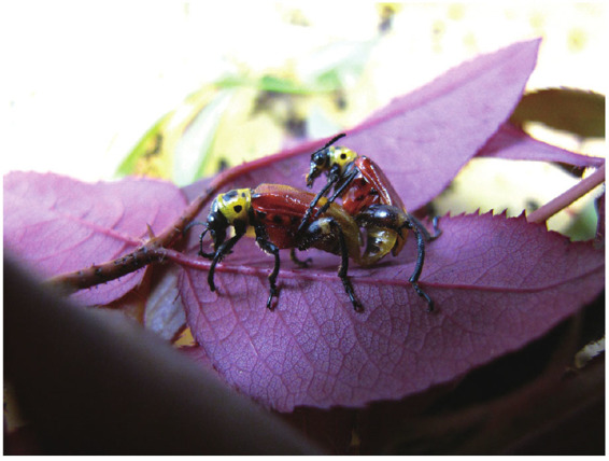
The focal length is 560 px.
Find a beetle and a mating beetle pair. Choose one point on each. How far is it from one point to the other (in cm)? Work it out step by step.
Beetle: at (368, 205), depth ≈ 5.4 cm
Mating beetle pair: at (320, 219), depth ≈ 5.0 cm
Difference in the image plane ≈ 0.5 cm
Depth difference = 5.4 − 5.0 = 0.4 cm
Total distance = √(difference in the image plane² + depth difference²) = √(0.5² + 0.4²) = 0.6 cm
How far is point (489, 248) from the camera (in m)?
0.045
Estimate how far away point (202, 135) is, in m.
0.081
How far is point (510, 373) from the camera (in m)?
0.040
